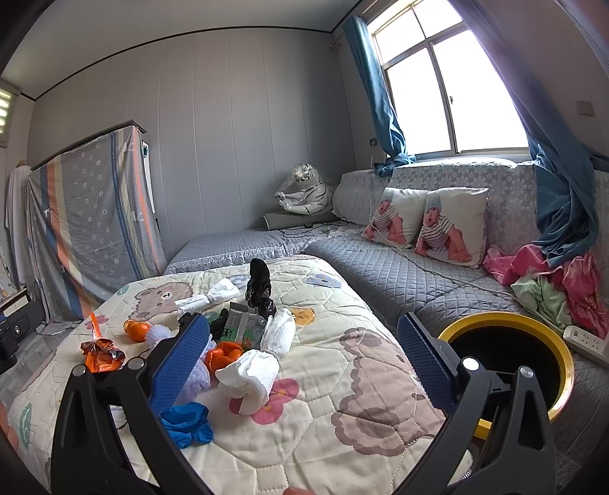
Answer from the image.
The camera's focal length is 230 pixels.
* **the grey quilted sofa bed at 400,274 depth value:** 2.7ft.
